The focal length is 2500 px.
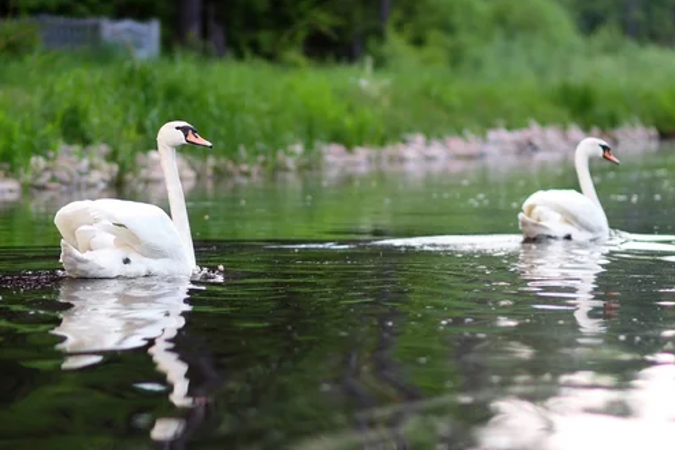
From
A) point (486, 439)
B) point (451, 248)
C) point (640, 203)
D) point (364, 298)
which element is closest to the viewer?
point (486, 439)

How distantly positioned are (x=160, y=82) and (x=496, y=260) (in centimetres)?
2031

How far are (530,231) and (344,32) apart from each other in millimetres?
46268

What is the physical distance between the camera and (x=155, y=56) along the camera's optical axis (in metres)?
44.5

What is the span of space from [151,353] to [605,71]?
64.1m

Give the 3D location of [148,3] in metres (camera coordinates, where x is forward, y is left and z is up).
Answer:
(57.00, 4.30, 5.05)

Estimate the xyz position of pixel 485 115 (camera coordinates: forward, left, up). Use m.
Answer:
(55.29, -3.27, 2.42)

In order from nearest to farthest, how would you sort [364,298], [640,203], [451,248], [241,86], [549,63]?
[364,298], [451,248], [640,203], [241,86], [549,63]

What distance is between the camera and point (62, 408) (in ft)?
29.1

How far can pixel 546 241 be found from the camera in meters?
19.7

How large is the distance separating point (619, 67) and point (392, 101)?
1091 inches

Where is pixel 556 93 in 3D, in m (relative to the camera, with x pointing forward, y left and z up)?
(62.98, -5.51, 3.31)

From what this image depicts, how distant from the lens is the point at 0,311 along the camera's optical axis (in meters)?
12.9

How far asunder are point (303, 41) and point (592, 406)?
56.8m

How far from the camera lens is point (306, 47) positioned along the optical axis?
2649 inches

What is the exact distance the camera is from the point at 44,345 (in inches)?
437

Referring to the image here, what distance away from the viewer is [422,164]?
144 feet

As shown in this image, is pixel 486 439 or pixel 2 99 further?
pixel 2 99

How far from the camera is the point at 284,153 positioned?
38.9 metres

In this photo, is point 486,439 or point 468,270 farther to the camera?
point 468,270

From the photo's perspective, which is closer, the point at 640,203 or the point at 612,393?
the point at 612,393

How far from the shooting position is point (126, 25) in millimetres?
51261

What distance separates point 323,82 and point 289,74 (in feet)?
3.17
